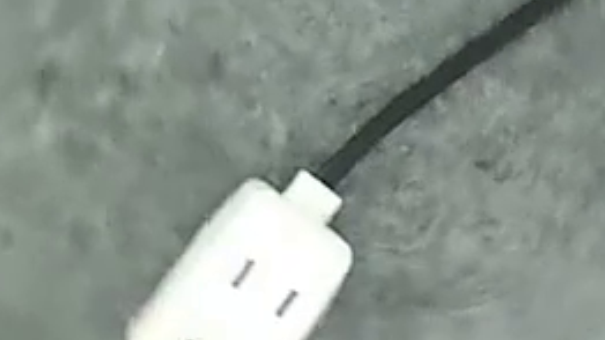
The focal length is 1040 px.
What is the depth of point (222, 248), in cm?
22.4
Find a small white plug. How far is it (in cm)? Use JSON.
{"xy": [255, 281], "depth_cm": 22.6}
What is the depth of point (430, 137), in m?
0.245
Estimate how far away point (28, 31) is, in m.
0.224
